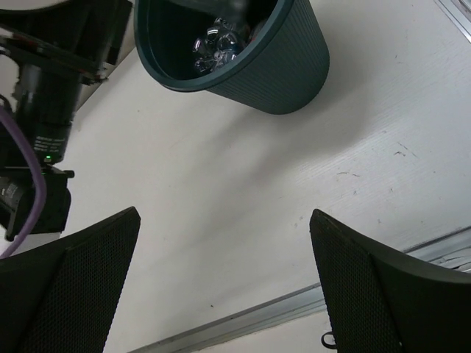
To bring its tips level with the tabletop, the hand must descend 14.3 in.
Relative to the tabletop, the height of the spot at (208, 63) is 8.2 in.
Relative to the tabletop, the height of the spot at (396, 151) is 0.0 in.
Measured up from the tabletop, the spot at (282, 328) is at 0.0 in.
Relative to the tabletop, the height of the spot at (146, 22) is 8.8 in.
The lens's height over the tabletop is 19.2 in.
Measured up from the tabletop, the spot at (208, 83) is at 9.8 in.
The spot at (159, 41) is 7.9 in above the tabletop.
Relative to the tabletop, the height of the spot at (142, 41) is 9.0 in.
